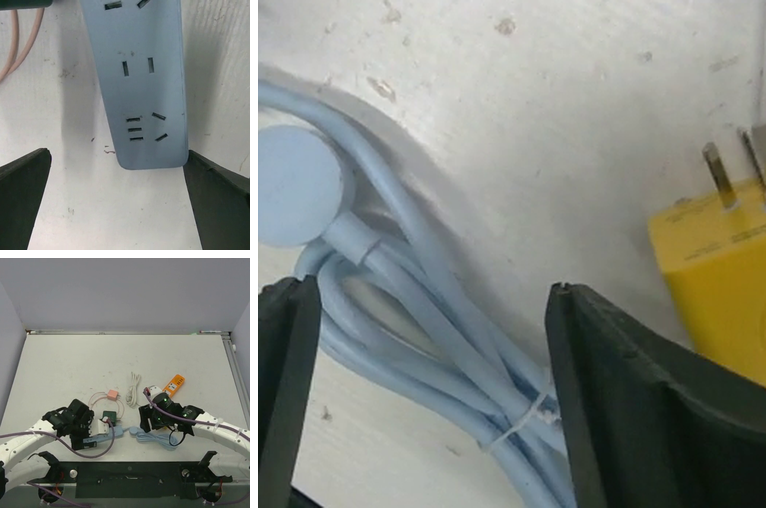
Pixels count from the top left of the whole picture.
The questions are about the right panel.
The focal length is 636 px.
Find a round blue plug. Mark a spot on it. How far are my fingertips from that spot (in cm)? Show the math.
Where the fingertips would meet: pixel (431, 289), depth ≈ 14.9 cm
Round blue plug: pixel (283, 187), depth ≈ 18.6 cm
Forward = object depth - fingertip depth = 18.6 - 14.9 = 3.7 cm
Right of the fingertips ≈ -4.4 cm
Down from the fingertips ≈ -2.5 cm
Straight-line distance = √(forward² + right² + down²) = √(3.7² + (-4.4)² + (-2.5)²) = 6.3 cm
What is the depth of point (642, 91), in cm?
19.1
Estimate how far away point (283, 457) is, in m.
0.12
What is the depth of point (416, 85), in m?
0.21
